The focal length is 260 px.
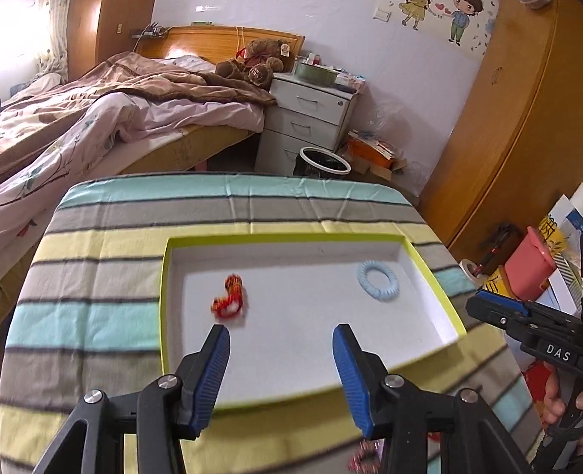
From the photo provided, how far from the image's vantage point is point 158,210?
291 mm

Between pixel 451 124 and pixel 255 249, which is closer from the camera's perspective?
pixel 255 249

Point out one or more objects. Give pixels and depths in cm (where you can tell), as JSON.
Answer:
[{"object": "bin", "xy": [323, 163]}, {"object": "striped table", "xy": [115, 262], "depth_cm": 21.9}, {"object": "wooden wardrobe", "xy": [521, 112]}, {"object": "bed", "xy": [71, 125]}, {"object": "pale blue coiled bracelet", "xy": [378, 276]}]

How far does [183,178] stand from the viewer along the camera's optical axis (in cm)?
34.6

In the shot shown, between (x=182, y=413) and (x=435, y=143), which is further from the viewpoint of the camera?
(x=435, y=143)

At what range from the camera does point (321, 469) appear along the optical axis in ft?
0.431

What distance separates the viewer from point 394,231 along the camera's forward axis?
0.380 m

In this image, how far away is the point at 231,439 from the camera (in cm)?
13.6

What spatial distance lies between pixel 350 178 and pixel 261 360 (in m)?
1.449

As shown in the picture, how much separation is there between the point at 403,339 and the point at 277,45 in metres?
1.566

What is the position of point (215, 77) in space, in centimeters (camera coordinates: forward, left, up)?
(110.3, 36.8, 80.5)

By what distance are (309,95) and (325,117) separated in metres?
0.131

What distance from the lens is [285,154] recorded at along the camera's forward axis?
1.337m

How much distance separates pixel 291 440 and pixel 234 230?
223mm

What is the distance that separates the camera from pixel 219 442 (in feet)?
0.436

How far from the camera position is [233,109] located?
0.972 m

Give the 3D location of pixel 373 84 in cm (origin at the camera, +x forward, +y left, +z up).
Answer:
(136.1, -49.9, 94.3)

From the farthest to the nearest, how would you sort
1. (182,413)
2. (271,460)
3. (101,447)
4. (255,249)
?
1. (255,249)
2. (271,460)
3. (182,413)
4. (101,447)
